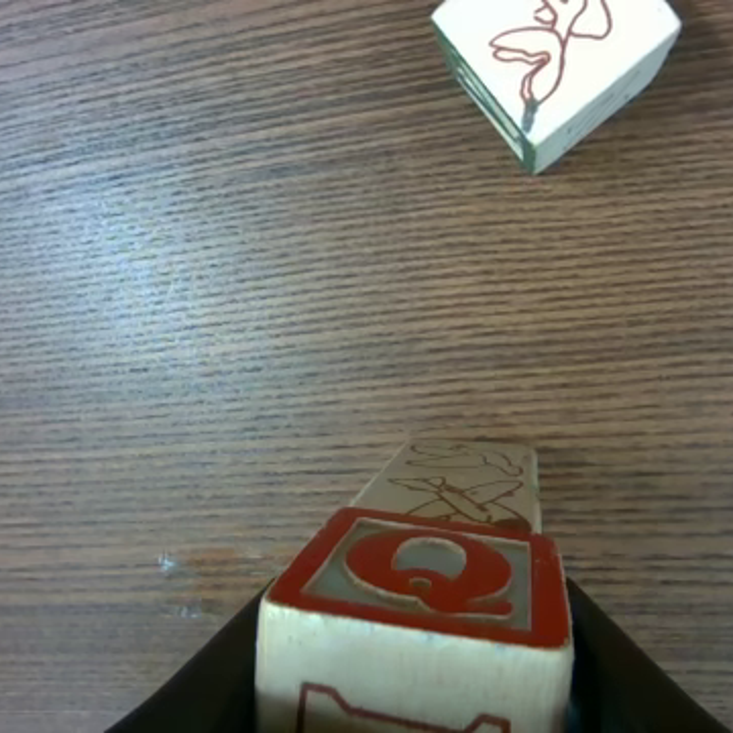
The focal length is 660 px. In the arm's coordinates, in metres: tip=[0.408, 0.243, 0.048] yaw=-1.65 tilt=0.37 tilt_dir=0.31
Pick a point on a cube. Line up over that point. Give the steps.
Cube: pixel (414, 611)
Spot straight below the gripper: (421, 607)
Error right in the image ≈ 0.003 m
Error up in the image ≈ 0.012 m
Image right, in the arm's axes = (cos(yaw), sin(yaw)) = (cos(-1.65), sin(-1.65)) = (-0.079, -0.997)
Image up, in the arm's axes = (-sin(yaw), cos(yaw)) = (0.997, -0.079)
Move = error right · image right + error up · image up = 0.003 · (-0.079, -0.997) + 0.012 · (0.997, -0.079) = (0.012, -0.004) m
Goal = tip + move = (0.408, 0.243) + (0.012, -0.004) = (0.420, 0.239) m
Length of the move = √(0.012² + (-0.004)²) = 0.013 m
Lined up already (within 0.02 m)? 0.013 < 0.02, so yes
